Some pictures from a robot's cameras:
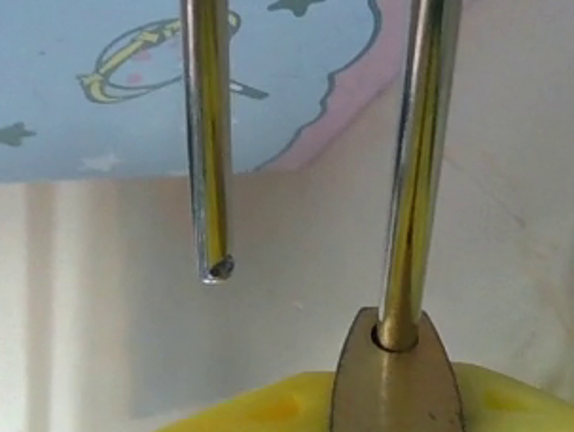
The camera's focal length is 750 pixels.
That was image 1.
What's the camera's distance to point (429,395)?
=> 0.07 meters
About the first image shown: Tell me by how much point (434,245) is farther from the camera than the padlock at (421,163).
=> 0.04 meters
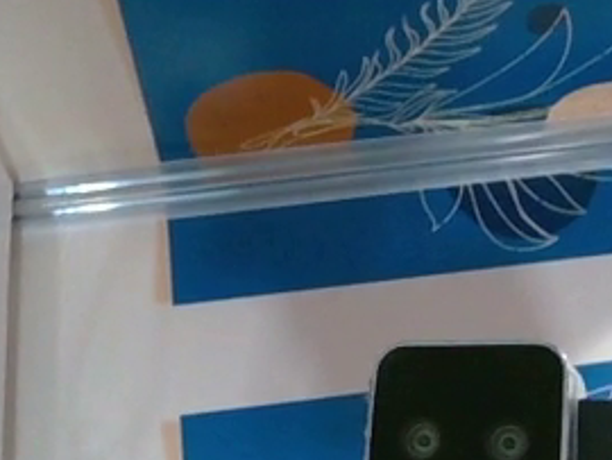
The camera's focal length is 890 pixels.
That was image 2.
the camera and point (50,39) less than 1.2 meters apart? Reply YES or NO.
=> YES
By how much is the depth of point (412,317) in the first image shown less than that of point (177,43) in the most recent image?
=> 0.69 meters
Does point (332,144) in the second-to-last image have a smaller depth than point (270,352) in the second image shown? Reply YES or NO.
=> YES
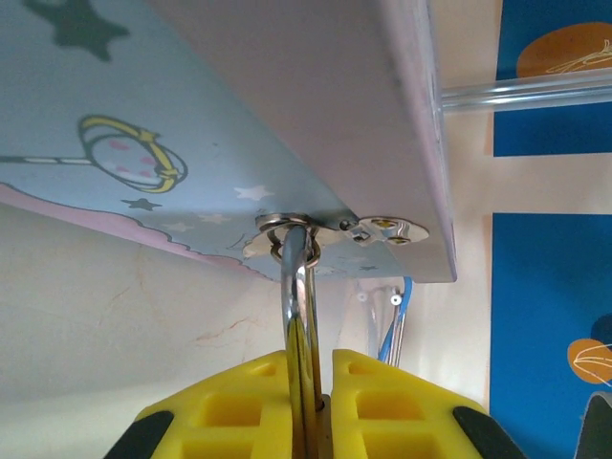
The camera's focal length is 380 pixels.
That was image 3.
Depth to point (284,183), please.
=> 0.07 meters
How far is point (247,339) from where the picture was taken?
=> 0.17 meters
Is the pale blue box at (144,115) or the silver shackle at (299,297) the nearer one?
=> the pale blue box
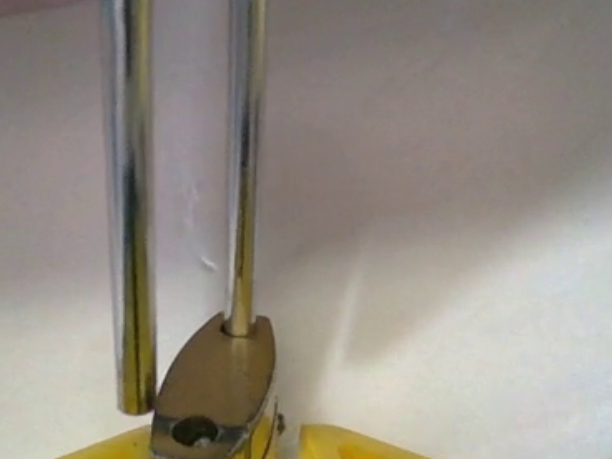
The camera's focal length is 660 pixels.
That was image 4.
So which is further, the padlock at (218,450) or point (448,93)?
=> point (448,93)
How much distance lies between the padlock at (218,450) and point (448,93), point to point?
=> 0.06 meters
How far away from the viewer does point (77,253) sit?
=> 0.10 meters
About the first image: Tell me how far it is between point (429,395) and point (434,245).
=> 0.04 meters
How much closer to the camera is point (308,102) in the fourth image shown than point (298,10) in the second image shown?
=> 0.65 meters
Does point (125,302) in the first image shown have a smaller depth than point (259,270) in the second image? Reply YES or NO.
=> YES
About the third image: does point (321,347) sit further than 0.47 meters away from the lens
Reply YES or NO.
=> NO
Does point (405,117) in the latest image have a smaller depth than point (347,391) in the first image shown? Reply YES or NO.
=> NO
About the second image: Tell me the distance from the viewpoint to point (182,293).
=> 0.85 meters
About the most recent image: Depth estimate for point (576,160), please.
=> 0.10 meters
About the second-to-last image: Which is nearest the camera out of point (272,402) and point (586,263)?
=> point (272,402)
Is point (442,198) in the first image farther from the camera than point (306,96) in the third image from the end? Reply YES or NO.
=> NO
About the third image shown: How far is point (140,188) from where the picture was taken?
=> 0.08 meters
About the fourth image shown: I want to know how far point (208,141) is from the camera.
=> 0.10 meters
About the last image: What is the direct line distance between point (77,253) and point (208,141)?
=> 0.03 meters
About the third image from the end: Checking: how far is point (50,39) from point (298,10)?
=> 0.20 meters
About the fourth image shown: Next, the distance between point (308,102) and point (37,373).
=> 0.06 meters
